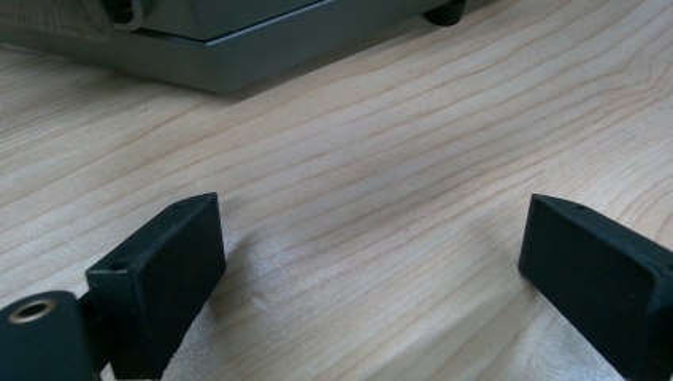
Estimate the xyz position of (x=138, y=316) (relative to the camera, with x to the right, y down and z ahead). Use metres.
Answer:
(-0.039, 0.025, 0.067)

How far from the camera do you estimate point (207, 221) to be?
0.092 m

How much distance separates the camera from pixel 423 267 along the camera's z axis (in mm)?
124

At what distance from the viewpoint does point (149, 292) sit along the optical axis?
0.225ft

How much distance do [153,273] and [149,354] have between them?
0.017 m

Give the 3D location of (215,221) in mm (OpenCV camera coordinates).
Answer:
(-35, 9, 98)

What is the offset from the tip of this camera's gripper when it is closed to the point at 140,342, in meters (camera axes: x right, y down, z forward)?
(-0.049, 0.023, -0.044)

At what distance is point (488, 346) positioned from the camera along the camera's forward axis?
0.362 feet

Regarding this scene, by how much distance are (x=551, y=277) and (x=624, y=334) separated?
19mm

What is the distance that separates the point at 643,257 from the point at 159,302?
0.094 m

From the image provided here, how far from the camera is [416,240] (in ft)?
0.425

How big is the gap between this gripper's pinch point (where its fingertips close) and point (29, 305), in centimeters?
8.4

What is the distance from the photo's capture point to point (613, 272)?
0.065 m

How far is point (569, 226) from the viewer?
76 millimetres

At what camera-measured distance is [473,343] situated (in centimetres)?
11.1

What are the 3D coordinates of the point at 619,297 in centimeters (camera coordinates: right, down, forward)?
(5.3, 2.0, 6.4)

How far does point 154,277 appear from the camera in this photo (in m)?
0.069

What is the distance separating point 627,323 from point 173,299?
0.092 m
